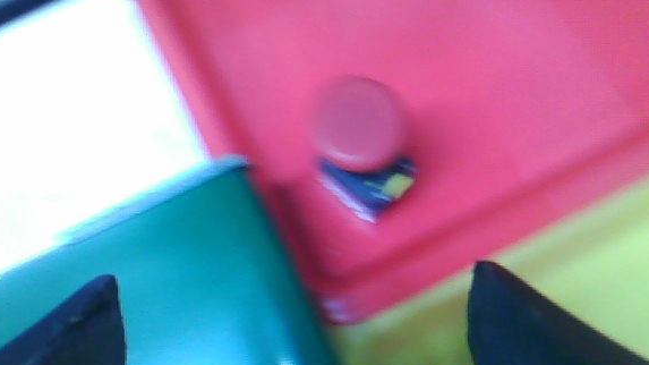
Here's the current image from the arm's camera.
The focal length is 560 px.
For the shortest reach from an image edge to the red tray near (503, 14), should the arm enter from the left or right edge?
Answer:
right
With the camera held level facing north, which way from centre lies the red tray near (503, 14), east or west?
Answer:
east
